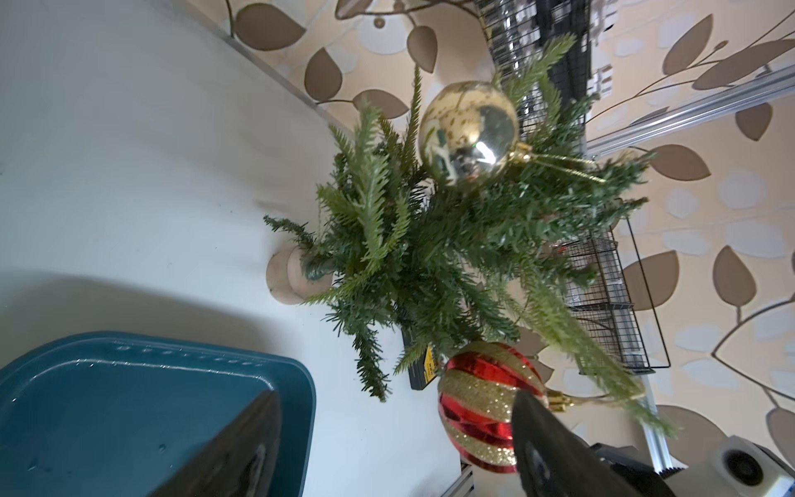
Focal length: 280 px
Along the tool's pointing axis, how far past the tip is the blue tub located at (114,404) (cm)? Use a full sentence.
Ignoring sideways offset, the blue tub located at (114,404) is ahead of the fingertips along the approach axis by 9 centimetres.
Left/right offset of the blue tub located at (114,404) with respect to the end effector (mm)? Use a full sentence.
Lining my fingers up with the blue tub located at (114,404) takes a sideways move of 243 millimetres left.
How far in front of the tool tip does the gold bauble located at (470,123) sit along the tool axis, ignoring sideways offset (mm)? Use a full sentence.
Measured along the approach axis, the fingertips are short of the gold bauble located at (470,123) by 97 millimetres.
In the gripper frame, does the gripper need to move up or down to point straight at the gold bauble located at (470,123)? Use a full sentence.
In gripper coordinates, pointing straight at the gold bauble located at (470,123) requires the gripper to move up.
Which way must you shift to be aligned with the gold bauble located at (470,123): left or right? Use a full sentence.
To bring the tool in line with the gold bauble located at (470,123), nudge it right.
